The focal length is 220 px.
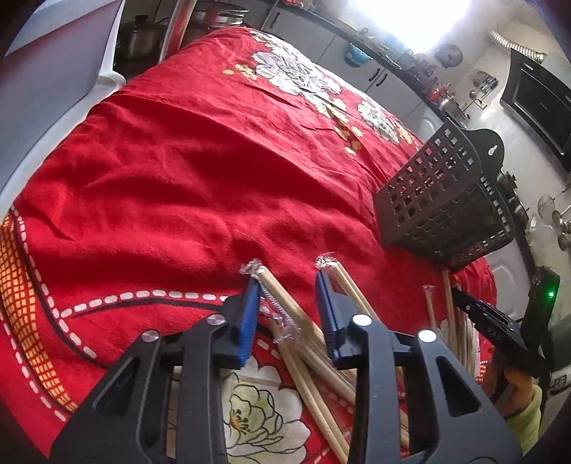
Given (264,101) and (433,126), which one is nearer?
(264,101)

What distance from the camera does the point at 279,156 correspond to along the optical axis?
15.6cm

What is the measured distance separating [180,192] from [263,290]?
0.073m

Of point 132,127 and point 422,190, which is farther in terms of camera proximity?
point 422,190

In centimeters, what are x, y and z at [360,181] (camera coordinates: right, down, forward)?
(8.0, -5.0, 22.0)

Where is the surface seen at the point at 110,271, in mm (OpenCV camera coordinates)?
(-84, 21, 79)

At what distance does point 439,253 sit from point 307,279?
7.33 inches

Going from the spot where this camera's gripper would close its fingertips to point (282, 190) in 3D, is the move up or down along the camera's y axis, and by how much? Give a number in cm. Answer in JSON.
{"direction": "up", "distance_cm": 6.1}

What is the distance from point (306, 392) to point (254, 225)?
10.2cm

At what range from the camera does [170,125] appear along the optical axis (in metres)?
0.130

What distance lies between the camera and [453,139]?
0.136 metres

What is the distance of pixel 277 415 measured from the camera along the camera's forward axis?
81 millimetres

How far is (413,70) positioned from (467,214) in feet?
6.755

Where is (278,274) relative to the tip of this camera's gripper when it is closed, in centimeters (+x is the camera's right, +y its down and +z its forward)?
(-0.3, -0.9, -0.8)

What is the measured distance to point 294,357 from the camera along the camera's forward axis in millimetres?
103

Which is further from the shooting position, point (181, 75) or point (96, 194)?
point (181, 75)

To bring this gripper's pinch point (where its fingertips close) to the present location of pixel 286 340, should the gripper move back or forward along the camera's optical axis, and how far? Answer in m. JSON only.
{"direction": "back", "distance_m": 0.025}

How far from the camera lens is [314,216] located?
0.155m

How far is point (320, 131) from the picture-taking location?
234 millimetres

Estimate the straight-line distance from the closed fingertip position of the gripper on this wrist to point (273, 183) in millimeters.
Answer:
70

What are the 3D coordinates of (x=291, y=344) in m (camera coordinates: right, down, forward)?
(0.004, 0.062, 0.106)

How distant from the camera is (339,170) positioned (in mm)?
197

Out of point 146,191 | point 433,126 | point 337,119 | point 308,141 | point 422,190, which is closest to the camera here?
point 146,191

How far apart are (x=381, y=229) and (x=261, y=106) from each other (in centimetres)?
17.3

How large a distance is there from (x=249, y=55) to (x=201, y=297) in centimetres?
35.1

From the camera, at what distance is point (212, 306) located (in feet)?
0.316

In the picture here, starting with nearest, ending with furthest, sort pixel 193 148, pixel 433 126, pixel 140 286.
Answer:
pixel 140 286
pixel 193 148
pixel 433 126
